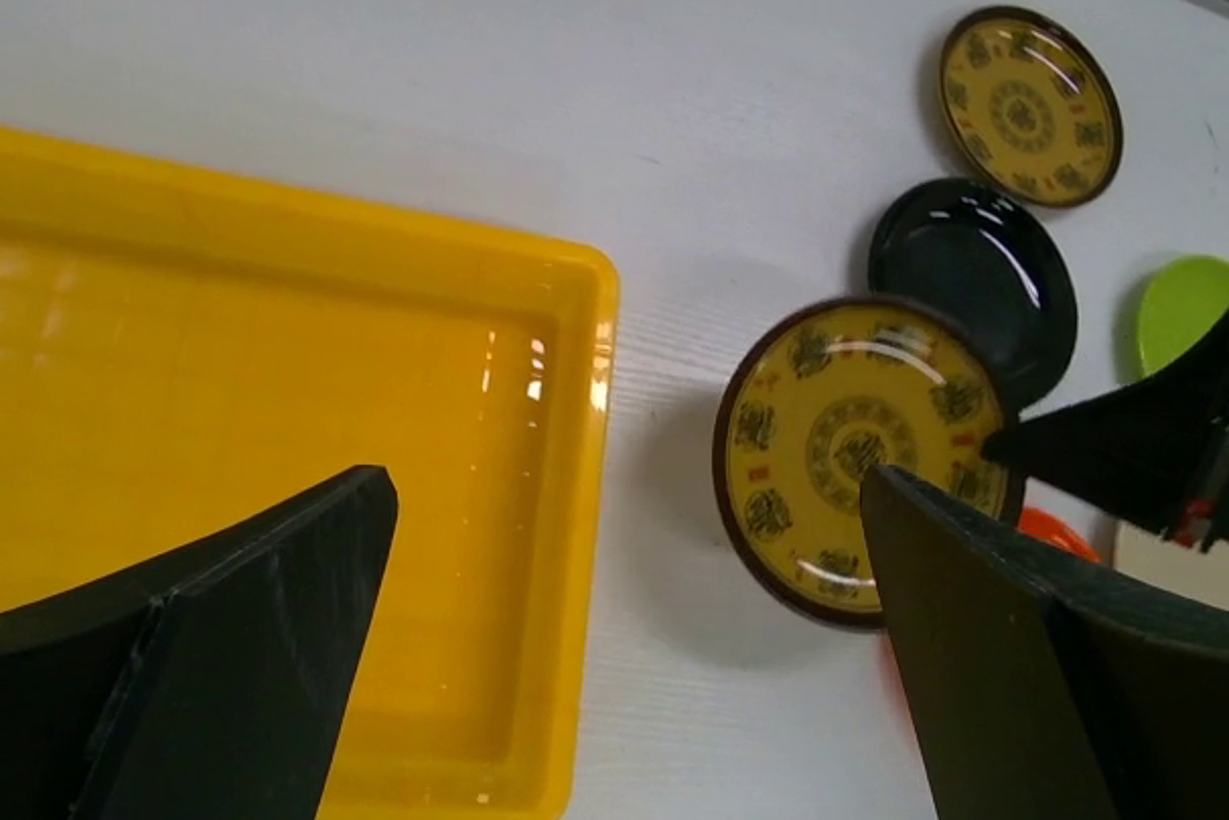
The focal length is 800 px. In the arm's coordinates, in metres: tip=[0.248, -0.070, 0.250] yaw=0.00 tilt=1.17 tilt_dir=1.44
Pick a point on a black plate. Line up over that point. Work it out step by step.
Black plate: pixel (962, 250)
Going straight down, the gripper lands at: (495, 558)
Offset right in the image ≈ 0.279 m
Offset up in the image ≈ 0.191 m
Image right, in the arm's axes = (cos(yaw), sin(yaw)) = (cos(0.00), sin(0.00)) = (1.000, 0.000)
Image up, in the arm's axes = (-sin(yaw), cos(yaw)) = (0.000, 1.000)
Move = offset right · image right + offset up · image up = 0.279 · (1.000, 0.000) + 0.191 · (0.000, 1.000) = (0.279, 0.191) m
Target = tip + move = (0.248, -0.070) + (0.279, 0.191) = (0.527, 0.121) m
Distance to move = √(0.279² + 0.191²) = 0.338 m
Lined up before moving (within 0.02 m)? 0.338 ≥ 0.02, so no
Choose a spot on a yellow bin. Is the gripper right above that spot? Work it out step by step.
Yellow bin: pixel (224, 342)
Going straight down, the gripper lands at: (495, 558)
Offset right in the image ≈ -0.127 m
Offset up in the image ≈ 0.095 m
Image right, in the arm's axes = (cos(yaw), sin(yaw)) = (cos(0.00), sin(0.00)) = (1.000, 0.000)
Image up, in the arm's axes = (-sin(yaw), cos(yaw)) = (0.000, 1.000)
Move = offset right · image right + offset up · image up = -0.127 · (1.000, 0.000) + 0.095 · (0.000, 1.000) = (-0.127, 0.095) m
Target = tip + move = (0.248, -0.070) + (-0.127, 0.095) = (0.121, 0.025) m
Distance to move = √((-0.127)² + 0.095²) = 0.159 m
Lined up (within 0.02 m)? 0.159 ≥ 0.02, so no
